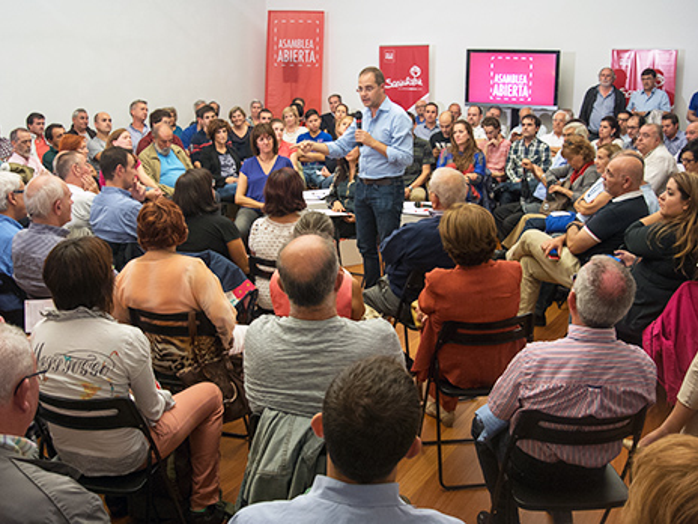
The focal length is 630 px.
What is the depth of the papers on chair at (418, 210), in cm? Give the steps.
Opposite edges: (402, 209), (432, 209)
True span ~ 25.4 cm
Apparent span = 432 - 402 = 30 px
Distance from the camera = focal length * true span / apparent span = 630 * 25.4 / 30 = 533.4 cm
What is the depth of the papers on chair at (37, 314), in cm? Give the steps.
Opposite edges: (29, 299), (29, 333)
True span ~ 15.4 cm
Apparent span = 333 - 299 = 34 px
Distance from the camera = focal length * true span / apparent span = 630 * 15.4 / 34 = 285.4 cm
